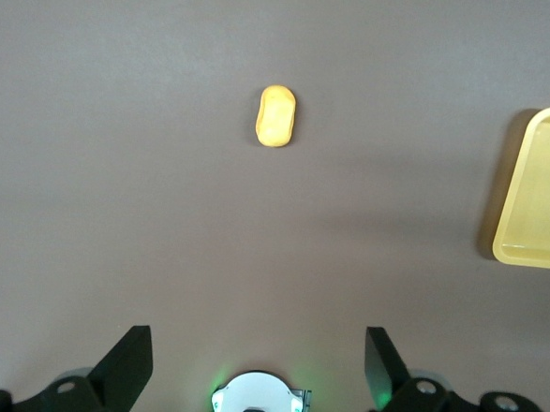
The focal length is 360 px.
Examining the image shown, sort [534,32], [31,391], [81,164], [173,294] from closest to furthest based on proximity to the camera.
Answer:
[534,32] → [81,164] → [173,294] → [31,391]

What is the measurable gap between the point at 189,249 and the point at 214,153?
18.6 cm

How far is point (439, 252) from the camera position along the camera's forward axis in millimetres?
642

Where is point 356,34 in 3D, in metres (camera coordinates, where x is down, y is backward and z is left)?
(-0.264, -0.558, -0.125)

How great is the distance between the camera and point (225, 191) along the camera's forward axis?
639 millimetres

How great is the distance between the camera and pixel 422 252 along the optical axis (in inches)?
25.37

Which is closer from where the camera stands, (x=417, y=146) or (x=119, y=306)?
(x=417, y=146)

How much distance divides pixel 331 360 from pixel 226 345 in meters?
0.213

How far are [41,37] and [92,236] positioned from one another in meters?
0.340

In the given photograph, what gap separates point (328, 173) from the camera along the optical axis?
0.619m

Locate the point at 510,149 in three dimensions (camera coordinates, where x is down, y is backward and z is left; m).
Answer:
(-0.093, -0.587, -0.387)

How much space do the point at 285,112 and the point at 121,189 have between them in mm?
325

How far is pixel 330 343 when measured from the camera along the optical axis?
0.707 m

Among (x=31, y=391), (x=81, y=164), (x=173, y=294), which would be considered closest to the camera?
(x=81, y=164)

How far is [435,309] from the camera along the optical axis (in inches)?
26.47

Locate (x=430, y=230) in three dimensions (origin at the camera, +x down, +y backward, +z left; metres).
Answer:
(0.044, -0.633, -0.274)

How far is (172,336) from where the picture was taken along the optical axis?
72.7cm

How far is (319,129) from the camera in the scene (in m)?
0.600

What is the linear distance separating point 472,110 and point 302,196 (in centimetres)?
30.7

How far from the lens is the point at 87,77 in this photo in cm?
60.3

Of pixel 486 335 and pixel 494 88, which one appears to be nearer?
pixel 494 88

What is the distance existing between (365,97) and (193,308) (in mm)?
498

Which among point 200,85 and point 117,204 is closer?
point 200,85
